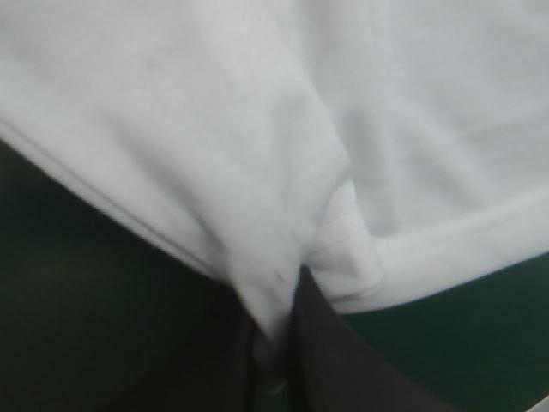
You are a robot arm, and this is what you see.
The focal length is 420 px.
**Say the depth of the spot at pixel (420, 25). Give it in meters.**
0.106 m

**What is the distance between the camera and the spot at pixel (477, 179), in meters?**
0.121 m

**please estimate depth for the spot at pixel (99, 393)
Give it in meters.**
0.122 m

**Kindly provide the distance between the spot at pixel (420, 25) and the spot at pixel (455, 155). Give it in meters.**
0.037 m

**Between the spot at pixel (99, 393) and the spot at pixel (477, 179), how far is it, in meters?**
0.123 m

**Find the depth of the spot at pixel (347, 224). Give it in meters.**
0.111 m

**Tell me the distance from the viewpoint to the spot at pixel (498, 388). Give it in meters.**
0.156 m

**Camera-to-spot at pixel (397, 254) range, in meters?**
0.120 m

